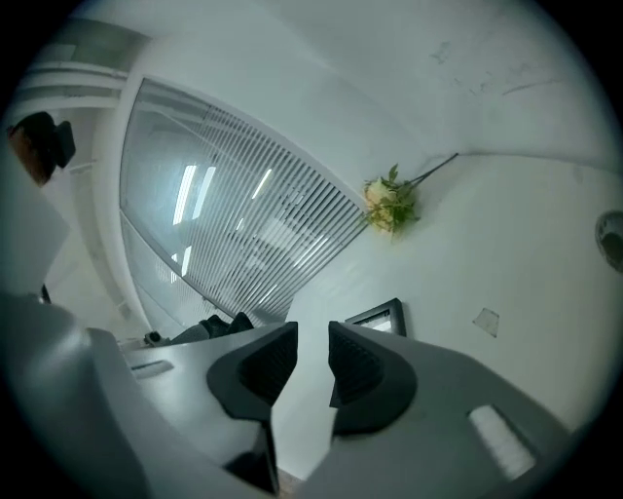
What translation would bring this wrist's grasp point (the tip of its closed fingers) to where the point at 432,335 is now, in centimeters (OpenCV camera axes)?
(15.2, 5.3, 2.3)

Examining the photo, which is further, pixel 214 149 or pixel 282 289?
pixel 282 289

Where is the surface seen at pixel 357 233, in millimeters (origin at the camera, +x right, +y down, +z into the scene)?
(178, -54, 547)

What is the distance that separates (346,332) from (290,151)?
1.821 ft

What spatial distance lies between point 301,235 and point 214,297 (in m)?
0.840

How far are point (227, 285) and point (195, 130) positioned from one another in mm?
865

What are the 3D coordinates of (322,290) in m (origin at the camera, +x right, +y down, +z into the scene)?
(0.040, 0.150, 0.495)

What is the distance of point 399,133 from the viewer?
37.0 cm

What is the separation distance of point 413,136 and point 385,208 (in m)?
0.322

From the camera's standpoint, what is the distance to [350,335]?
0.085 m

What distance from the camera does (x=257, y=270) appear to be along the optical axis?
732mm

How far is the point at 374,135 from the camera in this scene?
15.52 inches

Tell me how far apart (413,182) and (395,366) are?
0.450m

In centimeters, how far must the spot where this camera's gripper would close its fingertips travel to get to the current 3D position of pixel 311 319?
36.1

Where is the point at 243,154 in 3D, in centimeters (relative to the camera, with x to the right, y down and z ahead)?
(-27.0, -37.3, 50.3)

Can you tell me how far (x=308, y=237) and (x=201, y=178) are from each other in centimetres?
58.5

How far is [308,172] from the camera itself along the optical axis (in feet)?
1.640

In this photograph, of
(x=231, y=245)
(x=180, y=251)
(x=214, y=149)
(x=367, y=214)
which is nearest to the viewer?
(x=367, y=214)

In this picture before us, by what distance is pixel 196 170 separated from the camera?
548 mm

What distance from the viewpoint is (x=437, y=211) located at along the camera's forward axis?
0.245 m

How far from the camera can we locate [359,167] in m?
0.445

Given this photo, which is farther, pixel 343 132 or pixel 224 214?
pixel 224 214

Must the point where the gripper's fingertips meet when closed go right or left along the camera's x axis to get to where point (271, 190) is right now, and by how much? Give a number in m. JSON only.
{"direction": "left", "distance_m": 0.151}

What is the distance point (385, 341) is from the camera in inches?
2.86

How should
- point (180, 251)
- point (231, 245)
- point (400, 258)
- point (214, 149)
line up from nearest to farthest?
1. point (400, 258)
2. point (214, 149)
3. point (231, 245)
4. point (180, 251)

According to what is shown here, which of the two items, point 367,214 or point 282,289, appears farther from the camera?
point 282,289

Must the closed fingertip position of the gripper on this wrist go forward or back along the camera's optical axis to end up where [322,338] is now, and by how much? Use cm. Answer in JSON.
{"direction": "forward", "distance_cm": 20.3}
